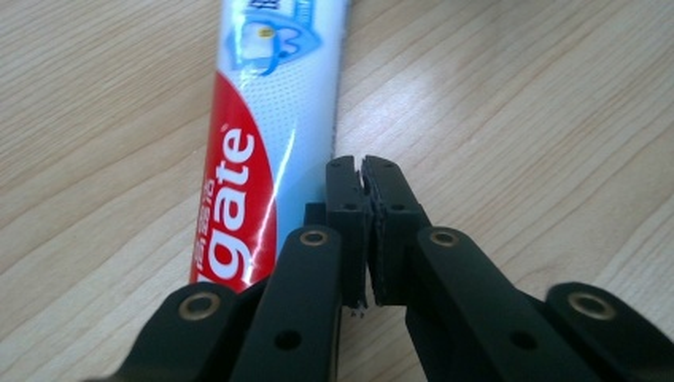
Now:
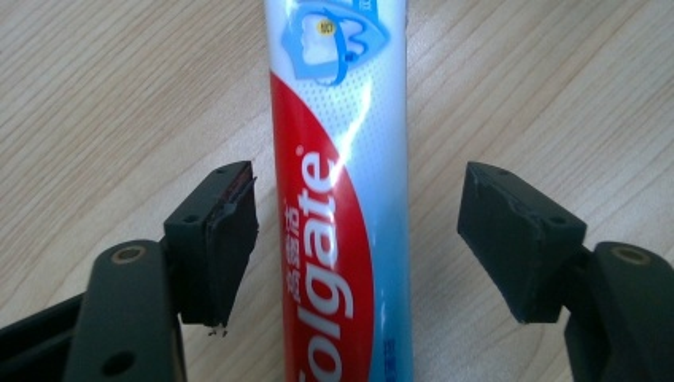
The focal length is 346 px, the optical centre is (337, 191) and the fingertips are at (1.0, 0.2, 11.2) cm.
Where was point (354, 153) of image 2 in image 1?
[273, 129]
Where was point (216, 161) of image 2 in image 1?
[159, 150]
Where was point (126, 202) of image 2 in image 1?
[59, 181]
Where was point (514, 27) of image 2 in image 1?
[447, 63]
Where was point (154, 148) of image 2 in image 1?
[103, 132]
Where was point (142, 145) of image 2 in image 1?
[91, 128]
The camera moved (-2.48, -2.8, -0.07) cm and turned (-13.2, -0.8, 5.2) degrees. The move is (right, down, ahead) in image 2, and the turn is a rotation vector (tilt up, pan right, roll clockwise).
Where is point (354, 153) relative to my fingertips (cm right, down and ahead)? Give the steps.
Same point in image 1: (273, 129)
Lens distortion: small
Without the rotation = (273, 129) rotated by (13.2, 0.8, -5.2) degrees = (264, 48)
Disparity in y = 48 - 153 = -105 px
Pixels from centre = 48 - 191 = -143 px
Depth = (focal length · move down - pixels from centre · move ahead) / disparity = (346 · (-2.8) - (-143) · (-0.07)) / (-105) = (-968.8 - 10.01) / (-105) = -978.81 / (-105) = 9.3 cm
Right of the camera = (x - centre x) · depth / focal length = (354 - 337) · 9.3 / 346 = 0.5 cm
Down from the camera = (y - centre y) · depth / focal length = (153 - 191) · 9.3 / 346 = -1.0 cm
From the fingertips = (right, down, depth) - fingertips = (0.5, -1.0, 9.3) - (1.0, 0.2, 11.2) = (-0.5, -1.2, -1.9) cm
Is that point where the fingertips would close? maybe
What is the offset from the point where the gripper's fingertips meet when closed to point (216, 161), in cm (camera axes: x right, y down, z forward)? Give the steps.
Same point in image 1: (159, 150)
Lens distortion: small
Without the rotation = (159, 150) rotated by (13.2, 0.8, -5.2) degrees = (149, 83)
Disparity in y = 83 - 161 = -78 px
Pixels from centre = 83 - 191 = -108 px
Depth = (focal length · move down - pixels from centre · move ahead) / disparity = (346 · (-2.8) - (-108) · (-0.07)) / (-78) = (-968.8 - 7.56) / (-78) = -976.36 / (-78) = 12.5 cm
Right of the camera = (x - centre x) · depth / focal length = (216 - 337) · 12.5 / 346 = -4.4 cm
Down from the camera = (y - centre y) · depth / focal length = (161 - 191) · 12.5 / 346 = -1.1 cm
From the fingertips = (right, down, depth) - fingertips = (-4.4, -1.1, 12.5) - (1.0, 0.2, 11.2) = (-5.4, -1.3, 1.3) cm
Is that point where the fingertips would close? no
